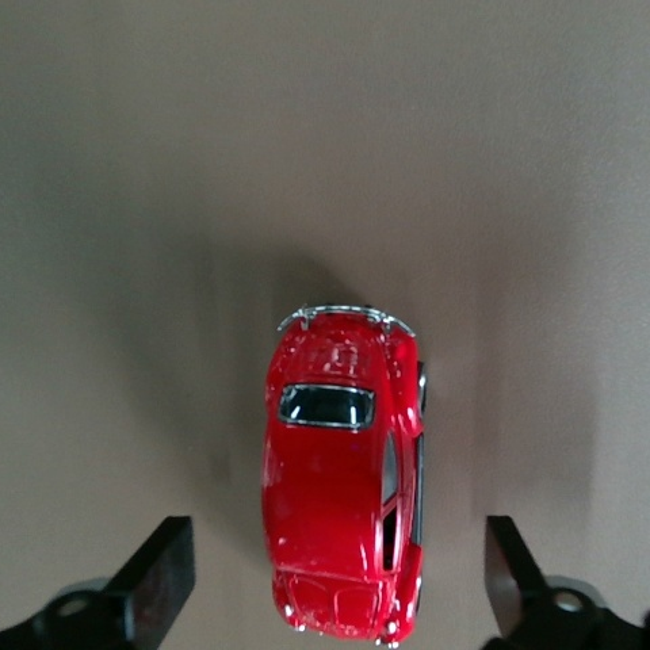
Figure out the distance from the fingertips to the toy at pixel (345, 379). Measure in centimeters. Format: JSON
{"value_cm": 6.0}
